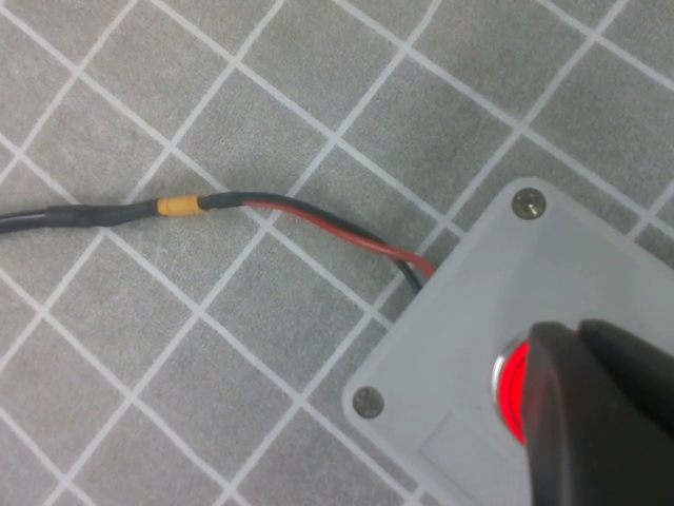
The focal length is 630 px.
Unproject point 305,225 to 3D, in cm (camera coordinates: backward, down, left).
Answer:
(-22.5, -1.2, 0.8)

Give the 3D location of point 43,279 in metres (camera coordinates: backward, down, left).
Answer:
(-0.245, 0.008, 0.109)

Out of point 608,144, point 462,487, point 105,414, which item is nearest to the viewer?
point 462,487

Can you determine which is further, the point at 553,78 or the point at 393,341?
the point at 553,78

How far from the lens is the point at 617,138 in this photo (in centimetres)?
20.7

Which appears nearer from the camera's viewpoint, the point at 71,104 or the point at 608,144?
the point at 608,144

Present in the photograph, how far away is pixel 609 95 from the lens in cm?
20.9

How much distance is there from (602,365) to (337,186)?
0.140m

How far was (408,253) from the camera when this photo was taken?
0.699 feet

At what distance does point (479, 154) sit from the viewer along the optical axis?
0.215 metres

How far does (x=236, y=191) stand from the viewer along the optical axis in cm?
22.8

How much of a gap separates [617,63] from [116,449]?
0.218 meters

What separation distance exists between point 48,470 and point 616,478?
22.9 centimetres

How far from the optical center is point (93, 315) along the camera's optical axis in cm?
24.0

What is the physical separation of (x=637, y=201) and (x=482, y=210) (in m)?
0.048

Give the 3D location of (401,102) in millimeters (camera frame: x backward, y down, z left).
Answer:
(-222, -55, -26)

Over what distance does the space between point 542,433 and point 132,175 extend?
7.27 inches

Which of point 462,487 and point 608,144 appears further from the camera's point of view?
point 608,144

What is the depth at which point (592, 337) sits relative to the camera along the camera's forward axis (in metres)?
0.110

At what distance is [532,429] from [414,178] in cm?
12.2

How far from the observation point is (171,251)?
235 mm

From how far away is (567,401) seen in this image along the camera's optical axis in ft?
0.278

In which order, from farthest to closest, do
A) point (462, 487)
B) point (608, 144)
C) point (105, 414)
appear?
point (105, 414)
point (608, 144)
point (462, 487)
